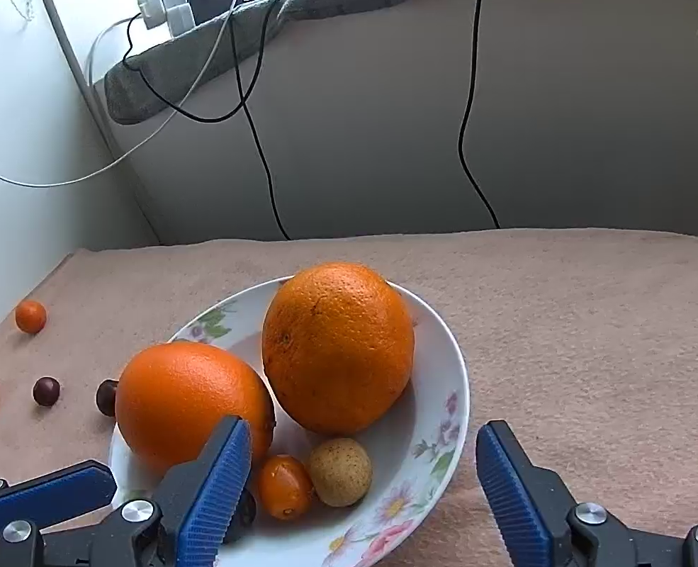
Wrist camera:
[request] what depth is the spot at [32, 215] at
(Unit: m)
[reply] 0.448 metres
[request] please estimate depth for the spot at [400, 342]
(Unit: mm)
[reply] 170 millimetres
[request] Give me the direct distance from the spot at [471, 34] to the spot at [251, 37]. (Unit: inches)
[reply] 8.3 inches
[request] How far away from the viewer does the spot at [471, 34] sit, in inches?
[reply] 12.6 inches
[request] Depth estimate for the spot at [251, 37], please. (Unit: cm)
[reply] 38.2 centimetres
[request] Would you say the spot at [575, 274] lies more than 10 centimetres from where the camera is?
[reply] Yep
